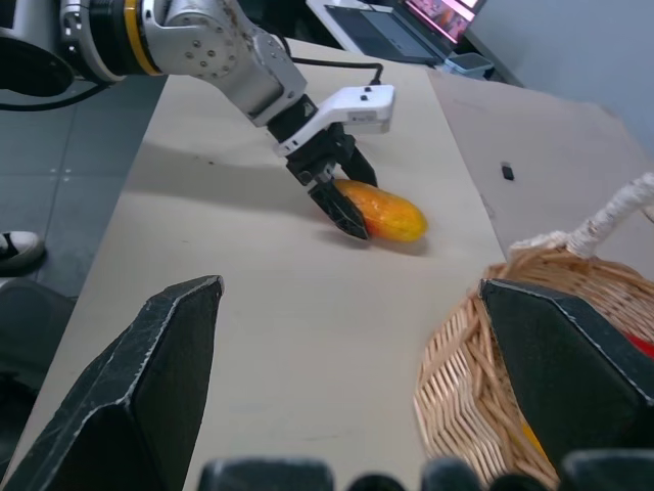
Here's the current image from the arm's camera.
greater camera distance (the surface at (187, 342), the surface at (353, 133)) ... surface at (353, 133)
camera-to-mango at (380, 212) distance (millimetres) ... 384
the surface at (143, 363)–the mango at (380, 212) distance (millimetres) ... 337
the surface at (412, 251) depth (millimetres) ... 405
